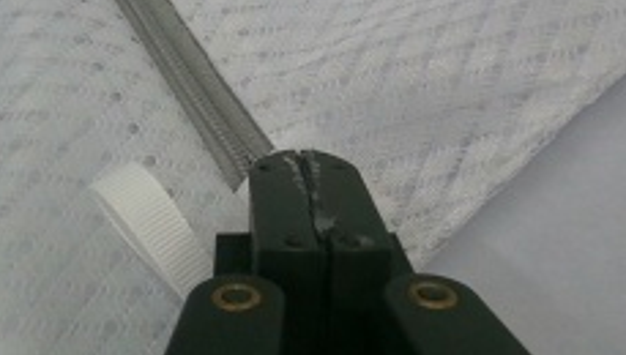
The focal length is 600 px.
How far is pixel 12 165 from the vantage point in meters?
0.107

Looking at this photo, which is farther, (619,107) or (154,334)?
(619,107)

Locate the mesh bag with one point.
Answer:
[452, 9]

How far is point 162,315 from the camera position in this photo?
9.3cm

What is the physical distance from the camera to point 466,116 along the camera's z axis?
0.107 m

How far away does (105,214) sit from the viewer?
10.1cm

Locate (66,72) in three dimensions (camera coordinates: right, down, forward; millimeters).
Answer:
(-50, -21, 117)

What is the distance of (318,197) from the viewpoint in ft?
0.270

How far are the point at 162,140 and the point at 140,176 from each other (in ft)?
0.036

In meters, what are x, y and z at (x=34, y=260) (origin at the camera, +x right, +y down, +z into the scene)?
(-0.048, 0.014, 0.098)

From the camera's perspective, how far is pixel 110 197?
9.5 centimetres

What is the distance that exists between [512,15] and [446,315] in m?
0.083

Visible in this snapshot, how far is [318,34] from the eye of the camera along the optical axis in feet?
0.386

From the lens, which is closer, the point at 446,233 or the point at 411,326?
the point at 411,326

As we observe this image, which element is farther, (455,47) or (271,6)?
(271,6)

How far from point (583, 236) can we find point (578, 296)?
0.036 ft

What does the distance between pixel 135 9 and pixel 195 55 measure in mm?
22

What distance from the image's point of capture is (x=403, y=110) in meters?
0.103
